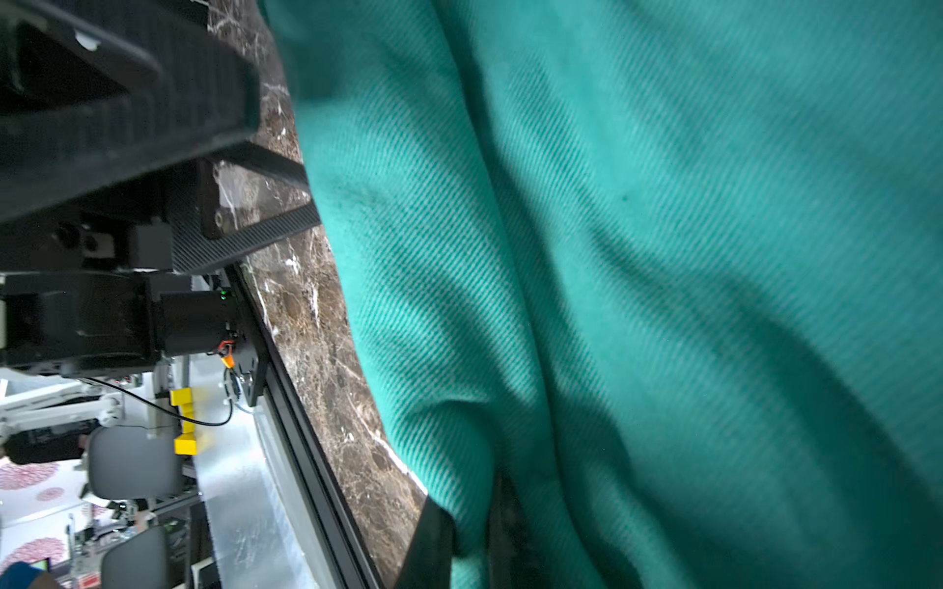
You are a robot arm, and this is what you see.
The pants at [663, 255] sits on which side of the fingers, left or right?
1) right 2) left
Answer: 1
